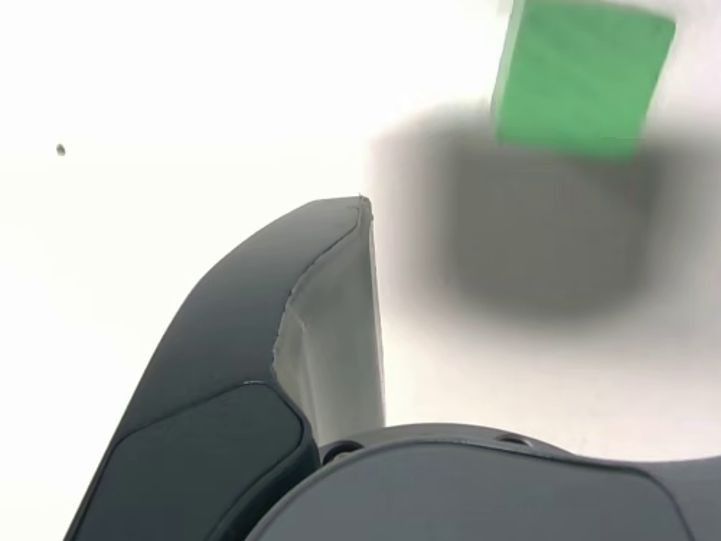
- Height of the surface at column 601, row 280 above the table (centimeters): 0.0
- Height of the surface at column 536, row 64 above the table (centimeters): 4.1
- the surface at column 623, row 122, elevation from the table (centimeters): 4.1
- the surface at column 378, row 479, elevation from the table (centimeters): 16.7
